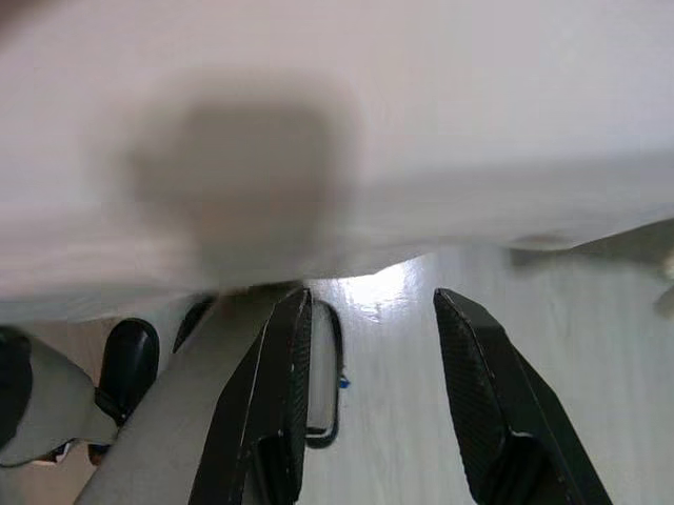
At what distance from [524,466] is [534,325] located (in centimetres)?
62.7

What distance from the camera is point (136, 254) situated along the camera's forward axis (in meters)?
0.132

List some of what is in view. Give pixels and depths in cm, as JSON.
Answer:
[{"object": "shiny floor", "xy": [421, 283], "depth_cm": 61.8}]

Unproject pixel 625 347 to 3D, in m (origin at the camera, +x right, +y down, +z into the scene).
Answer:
(0.429, 0.151, 0.634)

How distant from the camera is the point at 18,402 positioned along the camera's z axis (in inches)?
11.67

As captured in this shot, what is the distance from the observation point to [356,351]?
0.628m

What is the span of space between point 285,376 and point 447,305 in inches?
1.73

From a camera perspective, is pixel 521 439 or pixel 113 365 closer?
pixel 521 439

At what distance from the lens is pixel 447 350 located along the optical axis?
0.101 metres

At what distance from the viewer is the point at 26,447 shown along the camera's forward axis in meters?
0.338

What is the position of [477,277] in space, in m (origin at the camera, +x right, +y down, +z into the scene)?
(0.202, 0.044, 0.616)

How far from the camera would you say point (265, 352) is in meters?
0.084

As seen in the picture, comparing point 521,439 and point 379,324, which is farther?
point 379,324

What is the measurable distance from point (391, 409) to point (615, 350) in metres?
0.347

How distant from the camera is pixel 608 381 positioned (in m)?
0.646

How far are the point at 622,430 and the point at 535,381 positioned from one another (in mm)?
748

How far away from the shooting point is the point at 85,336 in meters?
0.643
